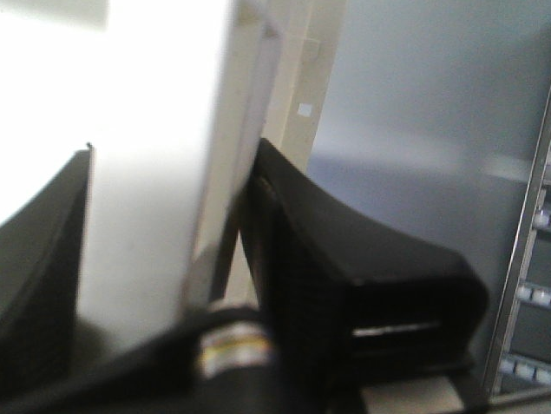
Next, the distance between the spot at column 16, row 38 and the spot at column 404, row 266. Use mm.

215 mm.

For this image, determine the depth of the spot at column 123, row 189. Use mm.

74 mm.

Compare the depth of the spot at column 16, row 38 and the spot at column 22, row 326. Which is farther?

The spot at column 16, row 38.

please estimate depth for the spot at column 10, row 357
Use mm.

62 mm.

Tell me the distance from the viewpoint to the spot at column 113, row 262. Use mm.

76 mm.

